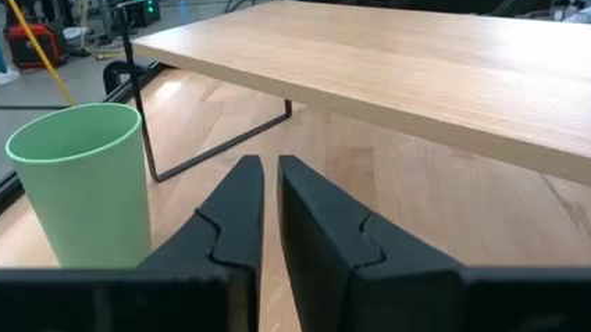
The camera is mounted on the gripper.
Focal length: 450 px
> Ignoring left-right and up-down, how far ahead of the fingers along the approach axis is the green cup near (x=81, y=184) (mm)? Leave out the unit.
136
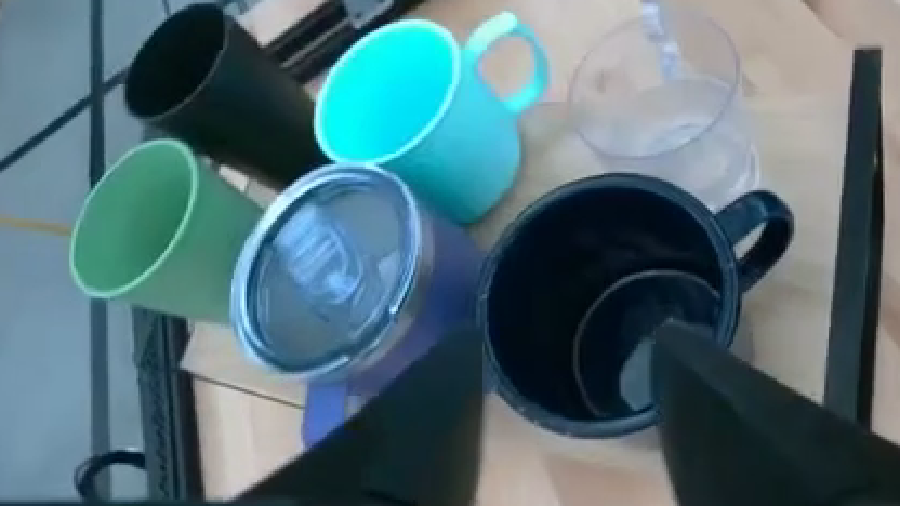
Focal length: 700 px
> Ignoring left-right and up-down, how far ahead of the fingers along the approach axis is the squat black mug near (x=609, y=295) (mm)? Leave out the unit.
203
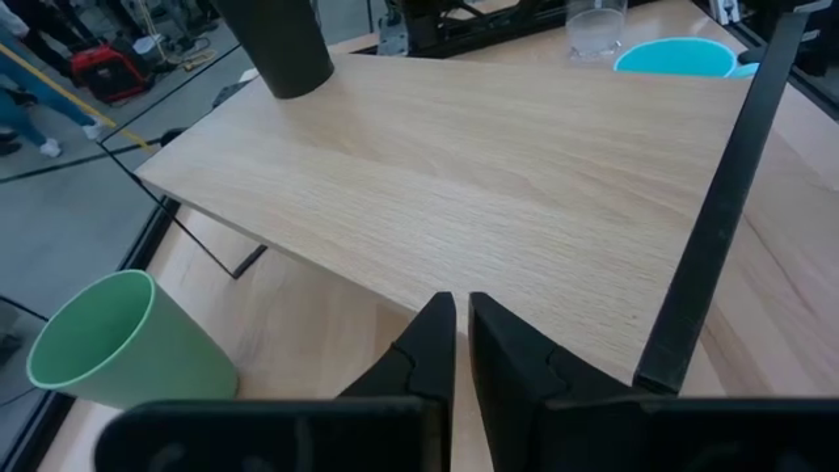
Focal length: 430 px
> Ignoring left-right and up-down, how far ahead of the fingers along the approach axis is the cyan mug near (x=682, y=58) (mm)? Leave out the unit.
299
